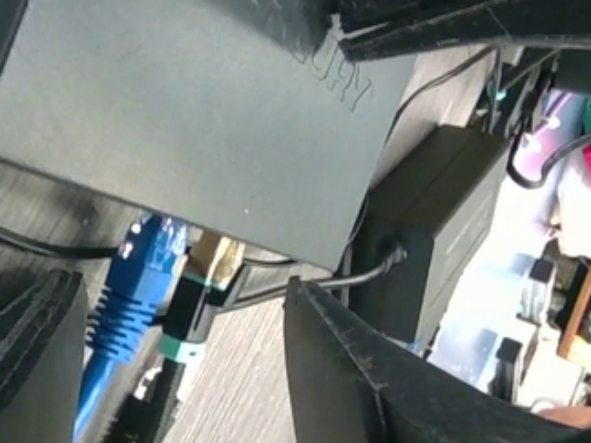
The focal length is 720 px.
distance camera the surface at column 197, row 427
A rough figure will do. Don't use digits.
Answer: two hundred forty-one millimetres
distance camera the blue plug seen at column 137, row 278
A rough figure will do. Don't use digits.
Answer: one hundred fifty millimetres
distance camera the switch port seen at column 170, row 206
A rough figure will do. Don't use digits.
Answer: one hundred thirty-six millimetres
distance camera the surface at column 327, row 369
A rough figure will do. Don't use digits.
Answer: one hundred two millimetres
